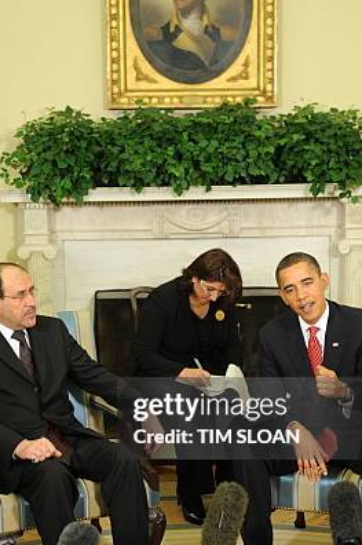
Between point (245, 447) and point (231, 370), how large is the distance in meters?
0.55

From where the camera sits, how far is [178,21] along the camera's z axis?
6187 millimetres

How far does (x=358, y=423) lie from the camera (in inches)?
143

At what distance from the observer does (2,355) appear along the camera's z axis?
3.67 meters

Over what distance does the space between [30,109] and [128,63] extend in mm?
741

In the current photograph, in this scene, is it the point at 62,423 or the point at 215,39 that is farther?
the point at 215,39

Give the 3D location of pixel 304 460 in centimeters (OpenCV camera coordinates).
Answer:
(49, 74, 355)

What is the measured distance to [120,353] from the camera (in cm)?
572

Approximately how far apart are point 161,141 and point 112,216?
2.07 feet

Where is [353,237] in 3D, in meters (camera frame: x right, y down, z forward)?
(1.12, -0.23, 5.85)

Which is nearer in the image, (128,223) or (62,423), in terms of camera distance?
(62,423)

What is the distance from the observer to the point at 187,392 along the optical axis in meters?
4.07

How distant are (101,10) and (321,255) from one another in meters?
2.25

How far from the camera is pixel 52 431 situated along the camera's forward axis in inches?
147

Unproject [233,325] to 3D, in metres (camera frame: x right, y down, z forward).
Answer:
(0.26, 0.26, 4.46)

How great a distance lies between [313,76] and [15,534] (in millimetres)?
3952

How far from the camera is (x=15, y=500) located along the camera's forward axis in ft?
11.4

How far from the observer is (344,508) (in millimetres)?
2137

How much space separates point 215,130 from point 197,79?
762mm

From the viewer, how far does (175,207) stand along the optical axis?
5.87 meters

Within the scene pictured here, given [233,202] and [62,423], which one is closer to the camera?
[62,423]
